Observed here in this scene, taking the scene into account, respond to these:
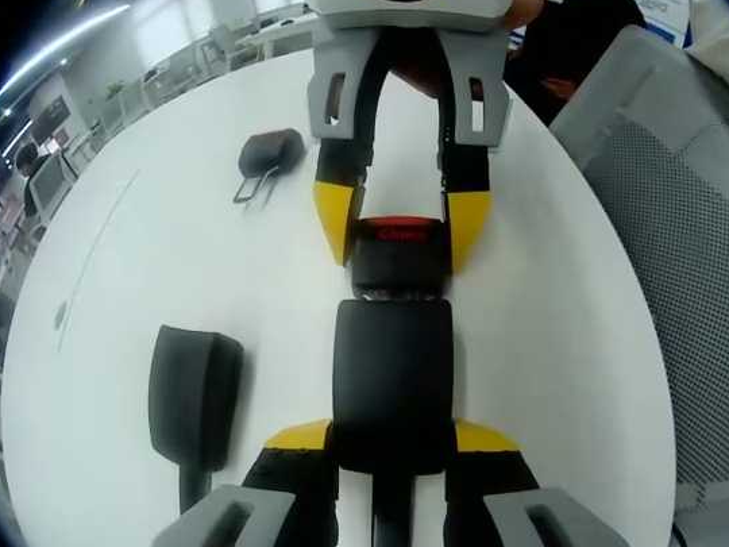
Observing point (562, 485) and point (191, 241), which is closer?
point (562, 485)

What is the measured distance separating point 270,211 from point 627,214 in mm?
310

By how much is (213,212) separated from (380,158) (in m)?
0.15

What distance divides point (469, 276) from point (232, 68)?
275.1 centimetres

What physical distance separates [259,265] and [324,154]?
0.09 metres

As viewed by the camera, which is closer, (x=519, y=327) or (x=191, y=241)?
(x=519, y=327)

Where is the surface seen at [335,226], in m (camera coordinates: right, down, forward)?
(-0.015, -0.025, 0.147)

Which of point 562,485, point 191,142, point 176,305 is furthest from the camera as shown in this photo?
point 191,142

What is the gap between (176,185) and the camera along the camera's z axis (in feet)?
0.84

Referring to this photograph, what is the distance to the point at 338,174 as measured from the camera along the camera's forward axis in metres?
0.14

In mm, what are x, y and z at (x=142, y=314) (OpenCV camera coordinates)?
(-172, 28, 170)

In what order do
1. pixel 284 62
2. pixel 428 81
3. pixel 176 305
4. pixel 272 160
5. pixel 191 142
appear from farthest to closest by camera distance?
1. pixel 284 62
2. pixel 191 142
3. pixel 272 160
4. pixel 176 305
5. pixel 428 81

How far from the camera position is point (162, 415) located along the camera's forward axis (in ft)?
0.36

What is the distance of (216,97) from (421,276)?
0.56 m

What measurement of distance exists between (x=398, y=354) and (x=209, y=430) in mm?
103

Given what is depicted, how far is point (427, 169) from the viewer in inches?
8.30

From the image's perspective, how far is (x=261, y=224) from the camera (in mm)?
199

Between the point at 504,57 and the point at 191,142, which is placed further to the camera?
the point at 191,142

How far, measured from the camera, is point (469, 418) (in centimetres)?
11.7

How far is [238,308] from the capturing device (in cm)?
16.3

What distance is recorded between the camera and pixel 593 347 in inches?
4.83

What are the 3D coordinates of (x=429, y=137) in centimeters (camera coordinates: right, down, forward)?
(5.8, -12.6, 23.6)

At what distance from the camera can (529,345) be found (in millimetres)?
131
